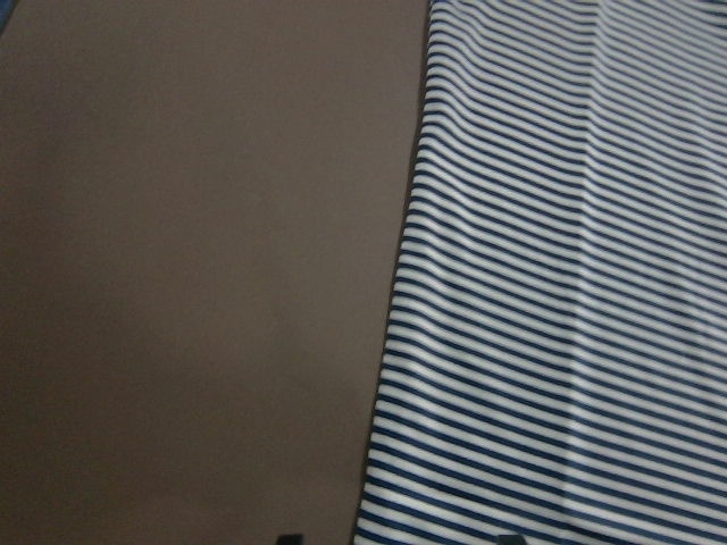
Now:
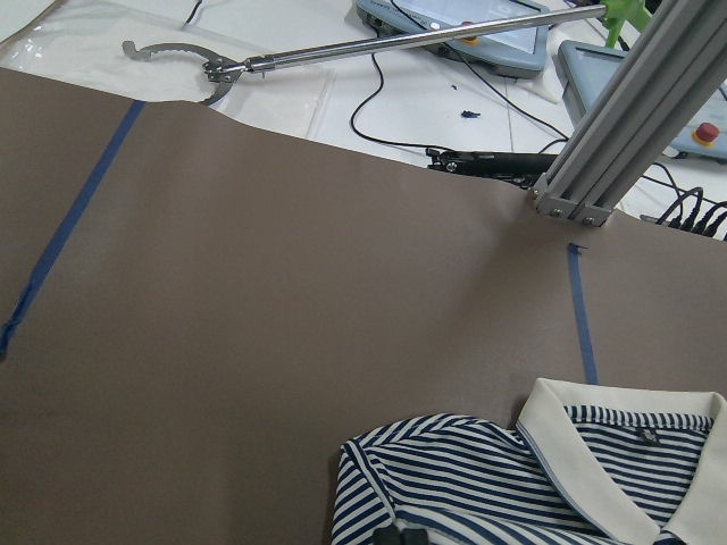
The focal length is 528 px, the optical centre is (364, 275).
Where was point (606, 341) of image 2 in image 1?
out of view
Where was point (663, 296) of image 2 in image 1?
out of view
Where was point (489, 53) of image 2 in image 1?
out of view
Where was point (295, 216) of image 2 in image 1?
out of view
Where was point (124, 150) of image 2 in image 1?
out of view
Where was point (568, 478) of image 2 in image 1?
out of view
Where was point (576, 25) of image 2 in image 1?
out of view
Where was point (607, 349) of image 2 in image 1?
out of view
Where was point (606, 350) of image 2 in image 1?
out of view
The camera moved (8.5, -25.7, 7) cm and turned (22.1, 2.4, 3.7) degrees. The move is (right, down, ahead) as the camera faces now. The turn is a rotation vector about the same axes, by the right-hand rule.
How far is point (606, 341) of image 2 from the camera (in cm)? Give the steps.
In image 1: out of view, so can't triangulate
Depth ≈ 42.3 cm
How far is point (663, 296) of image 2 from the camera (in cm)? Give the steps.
In image 1: out of view, so can't triangulate
Depth ≈ 46.5 cm
